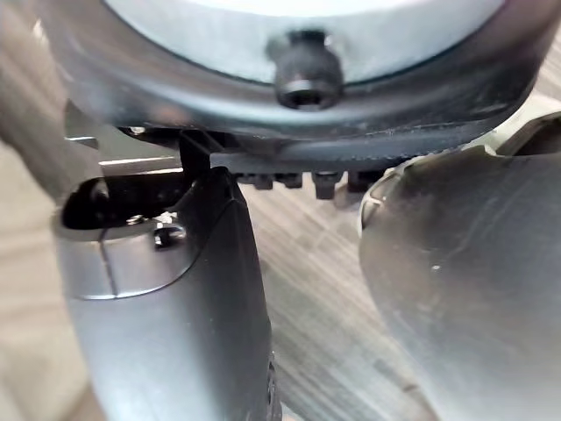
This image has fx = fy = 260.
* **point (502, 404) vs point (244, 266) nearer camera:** point (244, 266)
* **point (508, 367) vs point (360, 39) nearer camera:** point (360, 39)
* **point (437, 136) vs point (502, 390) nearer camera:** point (437, 136)
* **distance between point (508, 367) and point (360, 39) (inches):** 4.7
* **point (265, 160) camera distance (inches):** 3.1
